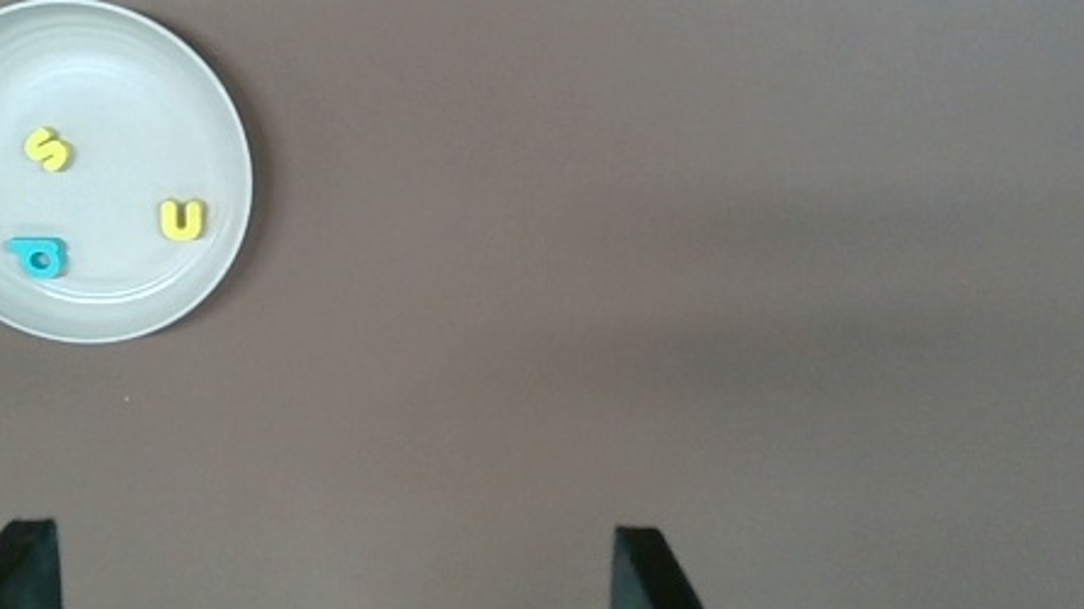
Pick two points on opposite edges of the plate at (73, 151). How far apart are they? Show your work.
Real span: about 19.8 cm
Edges: (2, 318), (150, 20)
Span in pixels = sqrt((150 - 2)^2 + (318 - 20)^2) = 333 px
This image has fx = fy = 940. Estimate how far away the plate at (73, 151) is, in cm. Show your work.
Distance from the camera = focal length * real span / span in pixels = 940 * 19.8 / 333 = 55.9 cm
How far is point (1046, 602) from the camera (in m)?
0.62
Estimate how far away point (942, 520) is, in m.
0.61
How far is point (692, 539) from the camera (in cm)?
60.9
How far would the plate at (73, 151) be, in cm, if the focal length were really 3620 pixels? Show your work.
Distance from the camera = focal length * real span / span in pixels = 3620 * 19.8 / 333 = 215.2 cm
